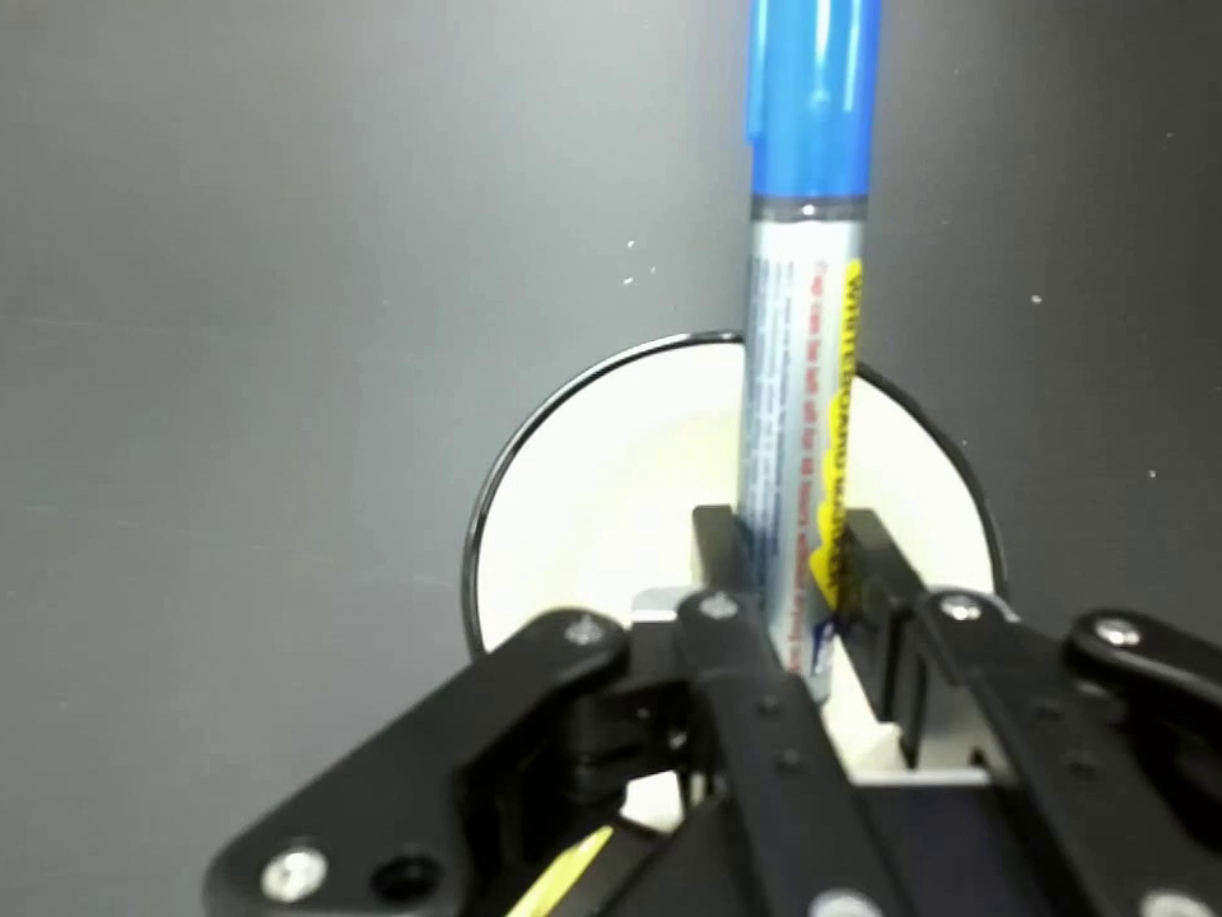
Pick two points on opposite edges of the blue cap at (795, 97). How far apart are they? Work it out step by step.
Physical size ~ 1.8 cm
Edges: (749, 95), (873, 101)
Size in pixels = sqrt((873 - 749)**2 + (101 - 95)**2) = 124 px
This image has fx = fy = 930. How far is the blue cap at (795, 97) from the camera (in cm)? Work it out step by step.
Depth = focal length * physical size / size in pixels = 930 * 1.8 / 124 = 13.5 cm
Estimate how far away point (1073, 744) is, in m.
0.093
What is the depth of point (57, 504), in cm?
27.1
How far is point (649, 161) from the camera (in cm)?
29.9
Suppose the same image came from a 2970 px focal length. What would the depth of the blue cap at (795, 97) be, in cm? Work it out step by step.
Depth = focal length * physical size / size in pixels = 2970 * 1.8 / 124 = 43.1 cm
